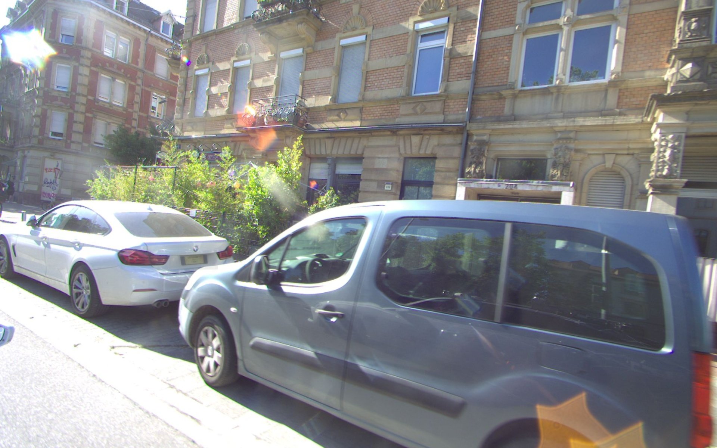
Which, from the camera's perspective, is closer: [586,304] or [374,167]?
[586,304]

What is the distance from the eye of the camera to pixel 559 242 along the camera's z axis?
78.7 inches

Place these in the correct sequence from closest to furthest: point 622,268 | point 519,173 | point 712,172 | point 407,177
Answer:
point 622,268
point 712,172
point 407,177
point 519,173

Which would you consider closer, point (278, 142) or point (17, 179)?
point (278, 142)

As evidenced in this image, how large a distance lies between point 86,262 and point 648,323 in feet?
18.4

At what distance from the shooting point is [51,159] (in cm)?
2853

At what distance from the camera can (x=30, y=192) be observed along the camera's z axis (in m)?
28.2

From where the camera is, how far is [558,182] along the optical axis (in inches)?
334

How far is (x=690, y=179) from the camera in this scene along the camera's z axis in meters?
7.79

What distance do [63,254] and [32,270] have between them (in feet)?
3.45

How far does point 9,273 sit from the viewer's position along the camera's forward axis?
19.5 feet

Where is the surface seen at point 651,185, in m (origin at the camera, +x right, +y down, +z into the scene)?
(5.41, -0.88, 6.86)

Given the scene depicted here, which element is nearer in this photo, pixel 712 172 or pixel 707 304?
pixel 707 304

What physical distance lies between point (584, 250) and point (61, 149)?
36.1m

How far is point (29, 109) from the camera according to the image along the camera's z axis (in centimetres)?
2925

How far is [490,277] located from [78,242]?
514cm

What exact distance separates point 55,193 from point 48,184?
30.7 inches

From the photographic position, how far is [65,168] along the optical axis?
1124 inches

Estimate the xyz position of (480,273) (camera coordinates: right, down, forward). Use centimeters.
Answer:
(66, 21, 202)

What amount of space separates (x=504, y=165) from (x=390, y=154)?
3876mm

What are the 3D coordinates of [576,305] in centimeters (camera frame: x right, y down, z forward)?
(130, 42, 222)

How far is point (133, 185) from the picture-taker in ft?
45.0

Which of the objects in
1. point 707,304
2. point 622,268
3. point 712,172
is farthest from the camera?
point 712,172
